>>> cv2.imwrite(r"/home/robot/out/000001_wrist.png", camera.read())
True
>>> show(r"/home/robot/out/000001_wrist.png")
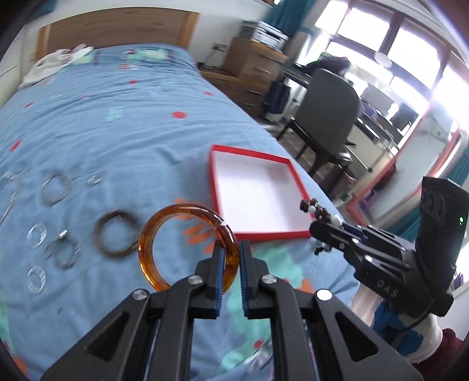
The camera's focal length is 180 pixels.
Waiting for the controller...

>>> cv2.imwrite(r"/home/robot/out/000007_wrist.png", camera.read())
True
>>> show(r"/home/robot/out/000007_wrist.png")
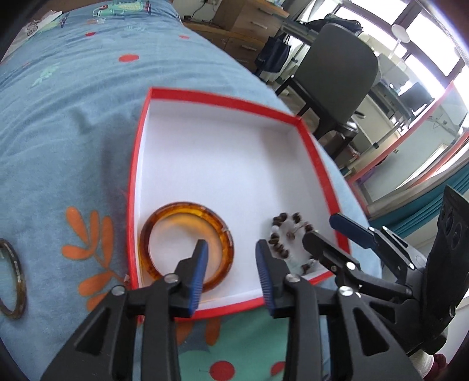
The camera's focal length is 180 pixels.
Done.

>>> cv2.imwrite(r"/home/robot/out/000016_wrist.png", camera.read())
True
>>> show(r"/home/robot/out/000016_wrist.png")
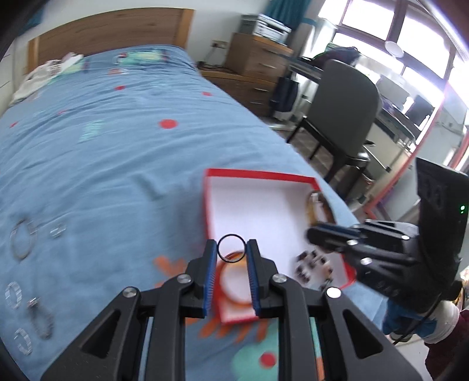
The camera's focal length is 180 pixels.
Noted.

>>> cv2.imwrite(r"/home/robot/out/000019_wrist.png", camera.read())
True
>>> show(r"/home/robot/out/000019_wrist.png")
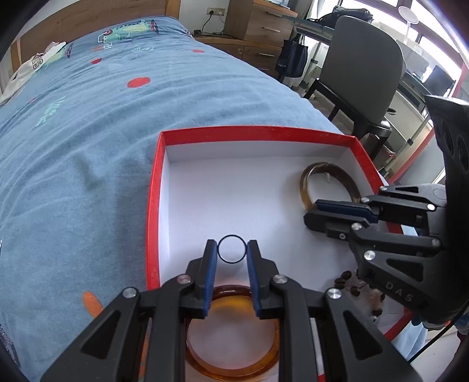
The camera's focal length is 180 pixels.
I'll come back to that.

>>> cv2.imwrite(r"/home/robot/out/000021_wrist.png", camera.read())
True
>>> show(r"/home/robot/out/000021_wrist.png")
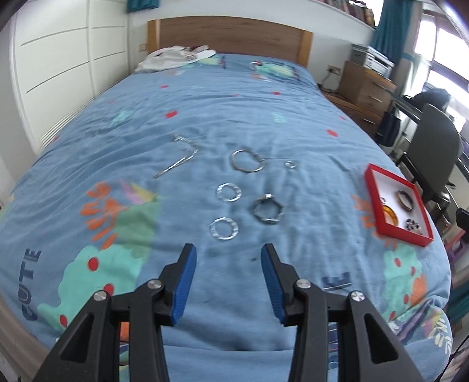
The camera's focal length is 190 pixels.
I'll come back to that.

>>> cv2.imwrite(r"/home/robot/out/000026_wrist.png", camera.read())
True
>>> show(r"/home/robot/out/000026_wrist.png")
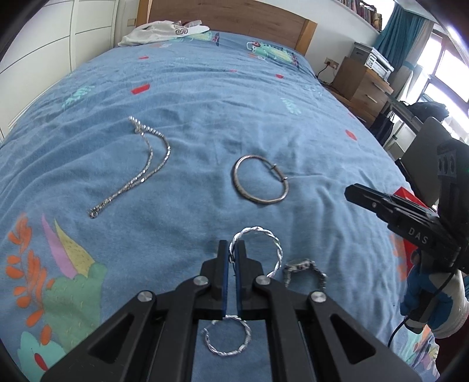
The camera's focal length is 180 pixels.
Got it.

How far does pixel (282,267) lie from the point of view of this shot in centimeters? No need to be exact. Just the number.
16

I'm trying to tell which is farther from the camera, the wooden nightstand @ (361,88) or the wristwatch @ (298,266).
wooden nightstand

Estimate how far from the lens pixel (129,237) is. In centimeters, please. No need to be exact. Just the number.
14

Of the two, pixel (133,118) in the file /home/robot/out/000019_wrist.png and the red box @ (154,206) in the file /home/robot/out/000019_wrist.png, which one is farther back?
pixel (133,118) in the file /home/robot/out/000019_wrist.png

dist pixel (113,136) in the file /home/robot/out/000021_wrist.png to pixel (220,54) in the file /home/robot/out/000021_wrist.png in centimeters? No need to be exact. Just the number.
128

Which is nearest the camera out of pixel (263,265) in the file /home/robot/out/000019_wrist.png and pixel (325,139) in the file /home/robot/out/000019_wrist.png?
pixel (263,265) in the file /home/robot/out/000019_wrist.png

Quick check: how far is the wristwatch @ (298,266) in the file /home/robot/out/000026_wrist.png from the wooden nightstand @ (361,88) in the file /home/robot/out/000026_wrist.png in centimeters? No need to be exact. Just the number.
181

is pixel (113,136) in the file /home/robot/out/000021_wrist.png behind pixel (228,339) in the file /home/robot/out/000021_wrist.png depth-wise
yep

